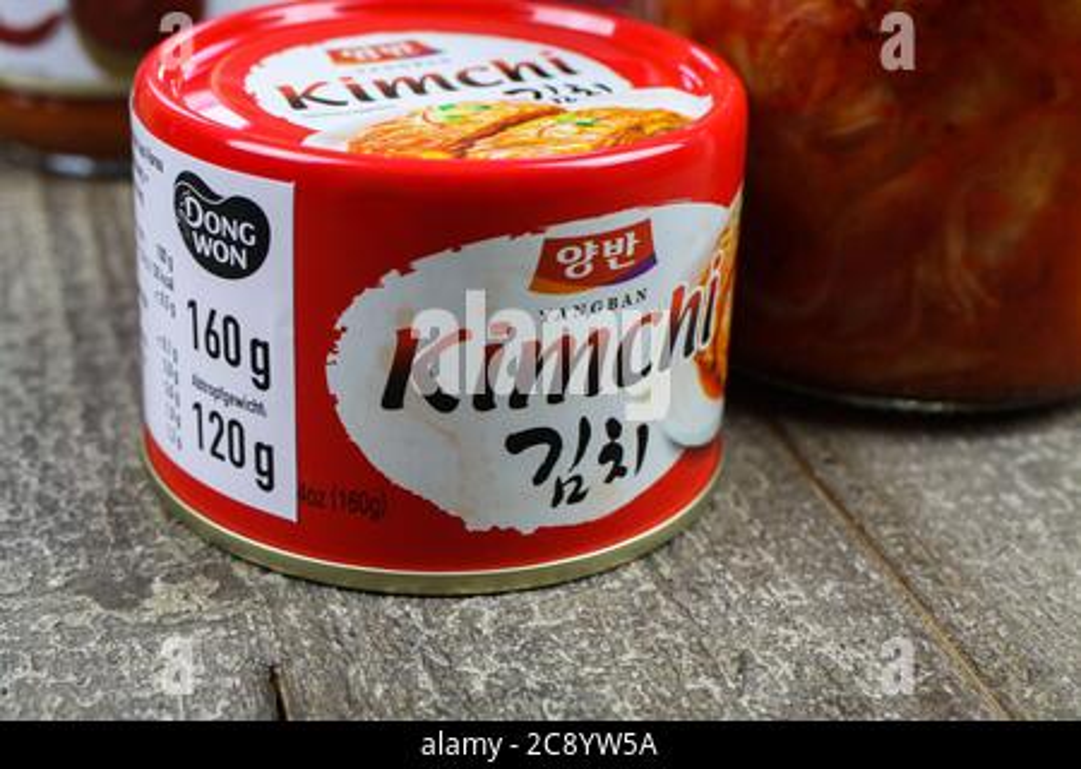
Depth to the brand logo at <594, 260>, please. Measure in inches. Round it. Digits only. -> 15
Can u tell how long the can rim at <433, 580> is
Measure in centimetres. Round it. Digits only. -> 7
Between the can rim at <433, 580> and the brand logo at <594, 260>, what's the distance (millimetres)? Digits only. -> 50
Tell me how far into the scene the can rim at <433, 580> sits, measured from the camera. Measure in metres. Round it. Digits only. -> 0.39
